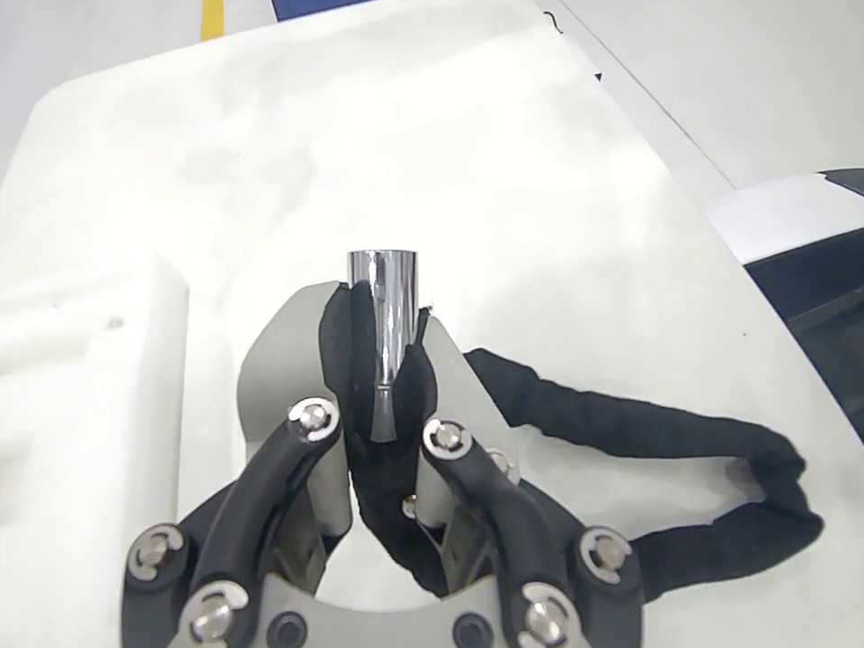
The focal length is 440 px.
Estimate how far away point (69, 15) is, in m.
2.013
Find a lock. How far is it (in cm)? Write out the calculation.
Location: (384, 333)
Opposite edges: (381, 249), (389, 441)
Size in pixels = √((389 - 381)² + (441 - 249)²) = 192 px
True size ≈ 5.1 cm
Depth = focal length × true size / size in pixels = 440 × 5.1 / 192 = 11.7 cm
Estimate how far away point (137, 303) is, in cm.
28.7
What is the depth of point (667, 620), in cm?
19.5
